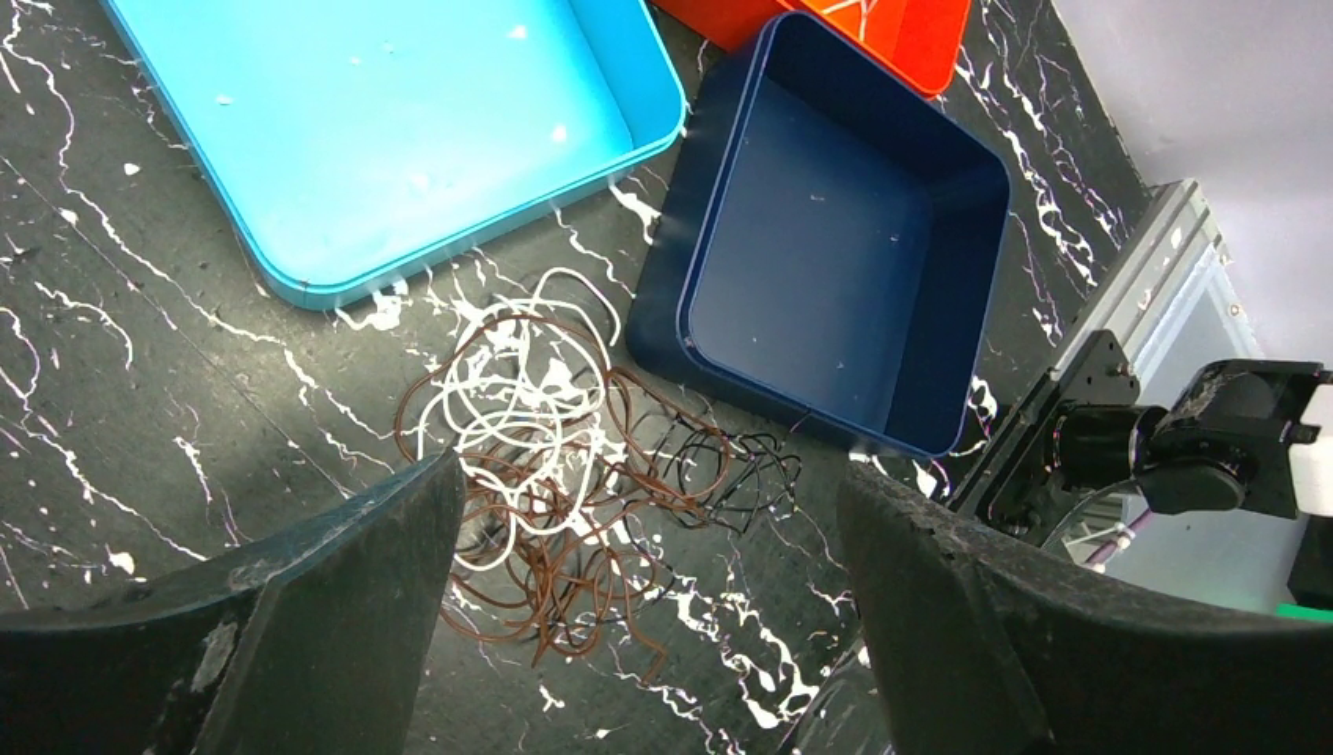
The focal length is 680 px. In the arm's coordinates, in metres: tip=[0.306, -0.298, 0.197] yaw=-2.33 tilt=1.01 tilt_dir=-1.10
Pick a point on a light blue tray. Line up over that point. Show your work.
Light blue tray: pixel (395, 125)
Where the gripper would land: (461, 440)
Gap right in the image: about -0.032 m
Gap up in the image: about 0.137 m
Image right, in the arm's axes = (cos(yaw), sin(yaw)) = (cos(-2.33), sin(-2.33)) = (-0.688, -0.725)
Image up, in the arm's axes = (-sin(yaw), cos(yaw)) = (0.725, -0.688)
Move = gap right * image right + gap up * image up = -0.032 * (-0.688, -0.725) + 0.137 * (0.725, -0.688) = (0.121, -0.071) m
Target = tip + move = (0.306, -0.298) + (0.121, -0.071) = (0.427, -0.369) m
Length of the move = sqrt(0.121^2 + (-0.071)^2) = 0.140 m
Lined up before moving (within 0.02 m)? 0.140 >= 0.02, so no
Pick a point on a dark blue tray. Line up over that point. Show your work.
Dark blue tray: pixel (811, 302)
Where the gripper would land: (461, 440)
Gap right in the image: about 0.198 m
Gap up in the image: about 0.078 m
Image right, in the arm's axes = (cos(yaw), sin(yaw)) = (cos(-2.33), sin(-2.33)) = (-0.688, -0.725)
Image up, in the arm's axes = (-sin(yaw), cos(yaw)) = (0.725, -0.688)
Move = gap right * image right + gap up * image up = 0.198 * (-0.688, -0.725) + 0.078 * (0.725, -0.688) = (-0.080, -0.197) m
Target = tip + move = (0.306, -0.298) + (-0.080, -0.197) = (0.226, -0.495) m
Length of the move = sqrt((-0.080)^2 + (-0.197)^2) = 0.213 m
Lined up before moving (within 0.02 m)? 0.213 >= 0.02, so no
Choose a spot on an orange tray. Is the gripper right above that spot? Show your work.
Orange tray: pixel (923, 43)
Where the gripper would land: (461, 440)
Gap right in the image: about 0.259 m
Gap up in the image: about 0.235 m
Image right, in the arm's axes = (cos(yaw), sin(yaw)) = (cos(-2.33), sin(-2.33)) = (-0.688, -0.725)
Image up, in the arm's axes = (-sin(yaw), cos(yaw)) = (0.725, -0.688)
Move = gap right * image right + gap up * image up = 0.259 * (-0.688, -0.725) + 0.235 * (0.725, -0.688) = (-0.008, -0.349) m
Target = tip + move = (0.306, -0.298) + (-0.008, -0.349) = (0.298, -0.647) m
Length of the move = sqrt((-0.008)^2 + (-0.349)^2) = 0.349 m
Lined up (within 0.02 m)? 0.349 >= 0.02, so no
